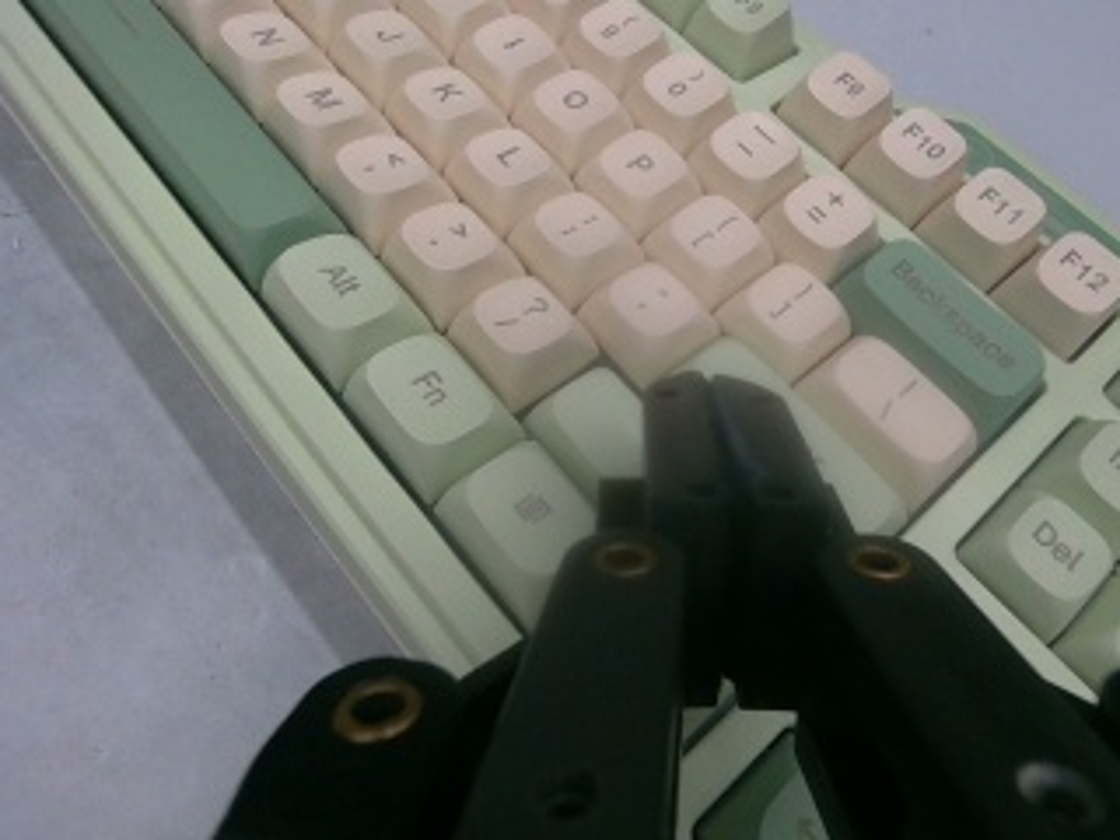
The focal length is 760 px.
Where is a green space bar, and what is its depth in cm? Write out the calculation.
Pixel: (260, 211)
Endpoints: (140, 151), (222, 85)
Apparent size = √((222 − 140)² + (151 − 85)²) = 105 px
True size ≈ 1.8 cm
Depth = focal length × true size / apparent size = 760 × 1.8 / 105 = 13.0 cm
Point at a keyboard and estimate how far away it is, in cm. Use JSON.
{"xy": [460, 211], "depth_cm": 12.6}
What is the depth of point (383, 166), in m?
0.13
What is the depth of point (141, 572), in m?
0.12
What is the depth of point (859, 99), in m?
0.15
